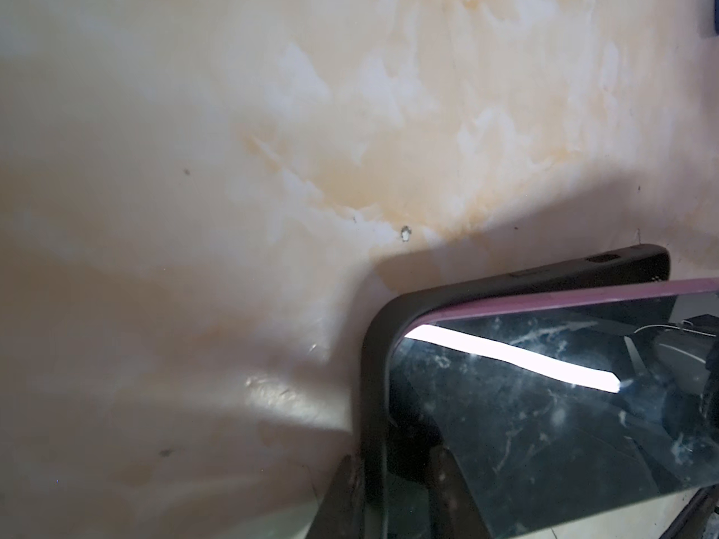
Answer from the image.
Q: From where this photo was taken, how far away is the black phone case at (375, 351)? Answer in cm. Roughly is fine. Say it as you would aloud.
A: Nine centimetres.
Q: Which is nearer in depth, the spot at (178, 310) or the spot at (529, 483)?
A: The spot at (178, 310).
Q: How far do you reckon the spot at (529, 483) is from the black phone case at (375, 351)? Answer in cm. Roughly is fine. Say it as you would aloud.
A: Six centimetres.
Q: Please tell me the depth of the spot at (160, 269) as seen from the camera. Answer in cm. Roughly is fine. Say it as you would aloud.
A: Seven centimetres.
